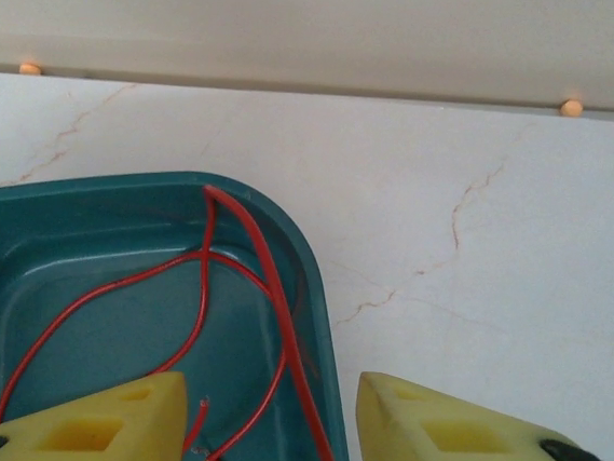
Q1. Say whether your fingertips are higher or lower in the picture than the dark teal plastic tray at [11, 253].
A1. The fingertips are lower in the picture.

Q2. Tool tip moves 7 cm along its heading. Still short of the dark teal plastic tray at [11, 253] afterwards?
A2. yes

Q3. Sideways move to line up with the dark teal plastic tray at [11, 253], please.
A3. Something like 11.9 cm to the left.

